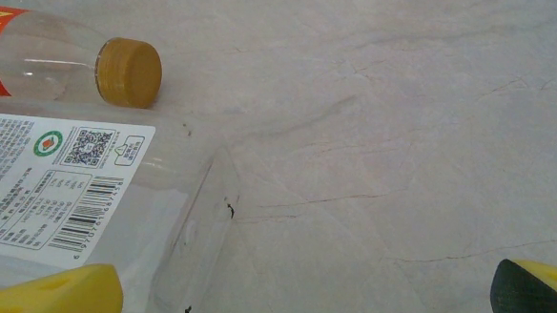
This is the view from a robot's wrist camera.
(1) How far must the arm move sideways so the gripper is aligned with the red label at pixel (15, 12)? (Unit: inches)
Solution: 6.6 in left
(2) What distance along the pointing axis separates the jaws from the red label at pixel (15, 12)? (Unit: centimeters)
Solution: 15.9 cm
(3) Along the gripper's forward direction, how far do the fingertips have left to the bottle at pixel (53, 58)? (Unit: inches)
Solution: 5.9 in
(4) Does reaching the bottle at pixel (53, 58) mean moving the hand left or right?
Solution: Left
